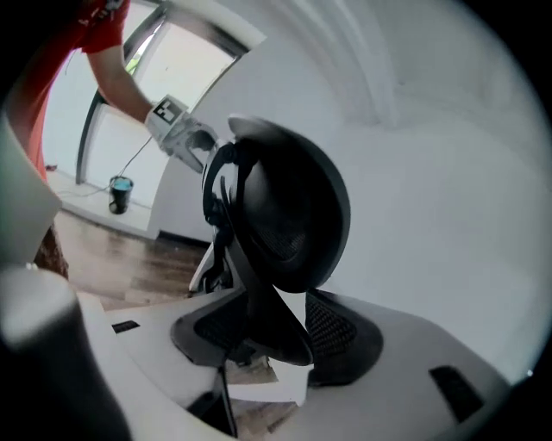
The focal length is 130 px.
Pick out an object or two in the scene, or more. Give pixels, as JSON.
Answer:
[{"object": "backrest", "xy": [293, 216]}]

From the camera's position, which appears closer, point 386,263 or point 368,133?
point 386,263

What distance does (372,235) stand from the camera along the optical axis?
77.7cm

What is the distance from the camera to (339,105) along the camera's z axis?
1.001 m

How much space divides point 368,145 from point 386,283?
43.71 inches

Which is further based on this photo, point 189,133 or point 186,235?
point 186,235

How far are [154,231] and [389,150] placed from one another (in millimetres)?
2258

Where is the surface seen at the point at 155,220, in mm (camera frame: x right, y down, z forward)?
(-1139, 11, 971)

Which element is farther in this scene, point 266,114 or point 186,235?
point 186,235

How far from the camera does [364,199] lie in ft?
2.879

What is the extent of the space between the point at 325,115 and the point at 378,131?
1.708 feet

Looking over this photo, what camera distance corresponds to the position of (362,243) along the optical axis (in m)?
0.804

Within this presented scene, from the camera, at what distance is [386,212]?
2.463 feet

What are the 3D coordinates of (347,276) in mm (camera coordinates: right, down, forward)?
(490, 391, 797)

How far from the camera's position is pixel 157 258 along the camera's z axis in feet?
2.915

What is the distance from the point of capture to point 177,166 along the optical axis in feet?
2.735

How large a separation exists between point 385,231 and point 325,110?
1.188 m

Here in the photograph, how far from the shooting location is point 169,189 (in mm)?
901
